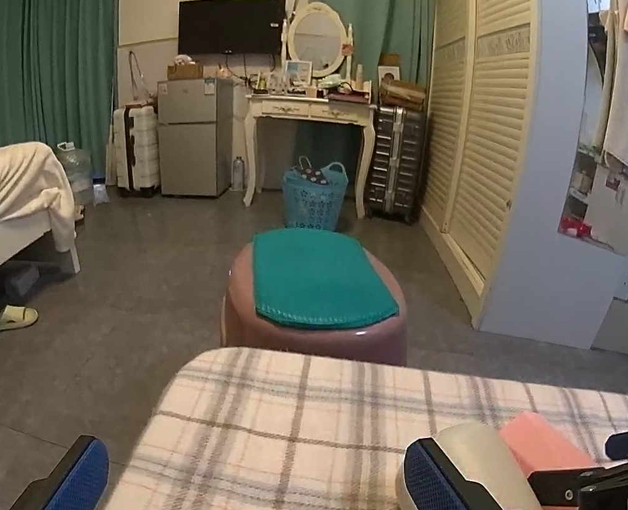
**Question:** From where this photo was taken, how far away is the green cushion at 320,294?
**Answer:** 49.9 centimetres

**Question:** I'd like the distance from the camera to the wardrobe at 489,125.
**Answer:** 145.3 centimetres

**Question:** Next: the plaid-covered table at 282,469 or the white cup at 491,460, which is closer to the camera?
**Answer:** the white cup

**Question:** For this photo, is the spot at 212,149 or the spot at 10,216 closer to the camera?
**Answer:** the spot at 10,216

